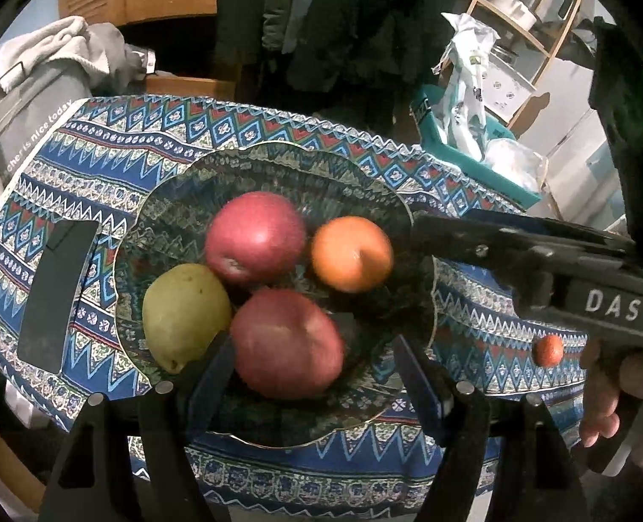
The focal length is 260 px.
Is the surface at (308, 343) nearer the camera than the surface at (503, 337), or is it the reverse? Reply in plain English.
Answer:
The nearer one is the surface at (308, 343).
Report the depth value at the surface at (500, 293). Reply in plain English.
Answer:
Around 27.9 centimetres.
nearer the camera? the surface at (252, 109) or the surface at (445, 113)
Reply in plain English.
Answer:
That would be the surface at (252, 109).
More than 19 centimetres between the camera and the surface at (303, 51)?
Answer:
Yes.
Please verify whether the lens is less than 20 centimetres from the surface at (134, 112).
Answer:
No.
The surface at (134, 112) to the surface at (308, 343), how far? Reply in plain English.
Answer:
Best guess: 36.4 centimetres.
How much distance lies between the surface at (503, 337) and the surface at (500, 293), point to point? Reply in plain English.
Answer:
approx 5.8 centimetres
